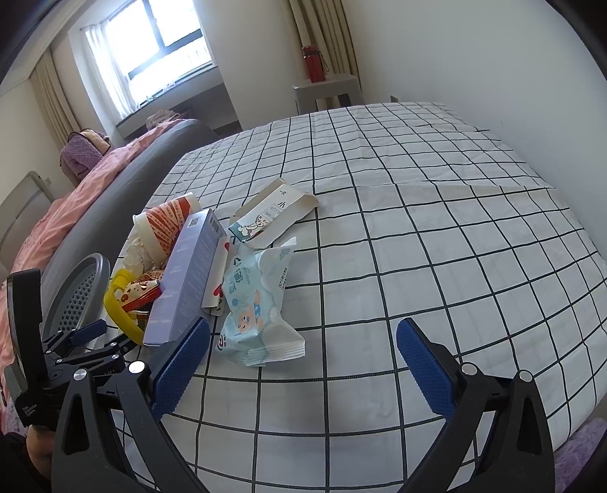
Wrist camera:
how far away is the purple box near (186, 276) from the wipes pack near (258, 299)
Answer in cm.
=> 7.1 cm
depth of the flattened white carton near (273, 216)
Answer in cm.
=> 22.2 cm
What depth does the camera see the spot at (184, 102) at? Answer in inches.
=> 70.5 in
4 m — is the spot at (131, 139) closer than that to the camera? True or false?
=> true
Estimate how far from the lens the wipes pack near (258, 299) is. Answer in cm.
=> 14.9 cm
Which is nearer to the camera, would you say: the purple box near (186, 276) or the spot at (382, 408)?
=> the spot at (382, 408)
